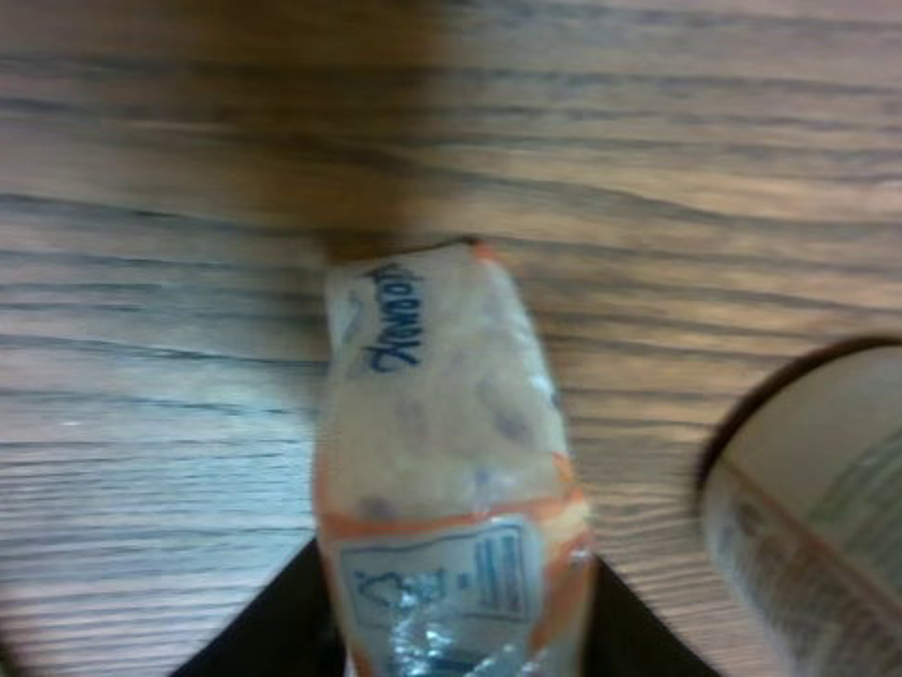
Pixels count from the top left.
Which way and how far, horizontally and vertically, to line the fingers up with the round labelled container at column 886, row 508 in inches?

2.6 inches right, 0.3 inches up.

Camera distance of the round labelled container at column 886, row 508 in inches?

3.7 inches.

